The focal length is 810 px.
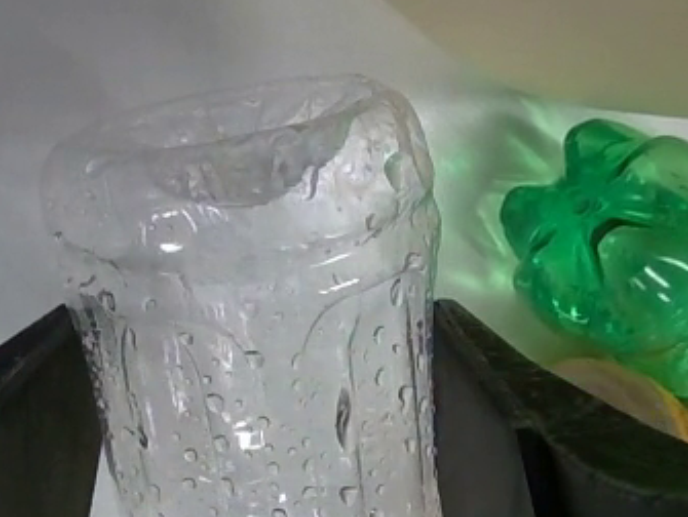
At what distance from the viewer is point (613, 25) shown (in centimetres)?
15.0

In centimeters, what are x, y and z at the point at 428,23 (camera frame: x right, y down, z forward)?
(2.1, -5.8, 19.6)

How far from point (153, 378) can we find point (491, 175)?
0.13m

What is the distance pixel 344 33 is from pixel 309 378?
0.10 m

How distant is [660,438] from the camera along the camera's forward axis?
0.09 metres

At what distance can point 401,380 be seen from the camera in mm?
144

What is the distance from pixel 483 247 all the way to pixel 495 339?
0.12 m

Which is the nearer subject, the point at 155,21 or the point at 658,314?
the point at 155,21

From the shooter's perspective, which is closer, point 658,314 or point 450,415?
point 450,415

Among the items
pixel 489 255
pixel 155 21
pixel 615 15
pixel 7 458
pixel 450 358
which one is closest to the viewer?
pixel 7 458

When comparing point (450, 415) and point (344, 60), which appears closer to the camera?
point (450, 415)

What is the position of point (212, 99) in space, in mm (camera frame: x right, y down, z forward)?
(-31, -38, 188)

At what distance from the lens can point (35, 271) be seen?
17.4 cm

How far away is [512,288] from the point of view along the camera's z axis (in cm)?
24.3

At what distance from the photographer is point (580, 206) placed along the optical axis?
0.686 feet

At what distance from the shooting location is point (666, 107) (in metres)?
0.19

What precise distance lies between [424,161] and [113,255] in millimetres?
113

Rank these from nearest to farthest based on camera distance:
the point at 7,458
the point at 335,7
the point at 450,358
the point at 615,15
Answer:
the point at 7,458 < the point at 450,358 < the point at 615,15 < the point at 335,7

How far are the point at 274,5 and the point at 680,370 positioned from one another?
14.4cm

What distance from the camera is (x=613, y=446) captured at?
0.263 ft

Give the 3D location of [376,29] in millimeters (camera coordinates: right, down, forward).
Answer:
(8, -60, 207)

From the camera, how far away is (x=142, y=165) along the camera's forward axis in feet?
0.41

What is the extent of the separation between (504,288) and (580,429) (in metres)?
0.16
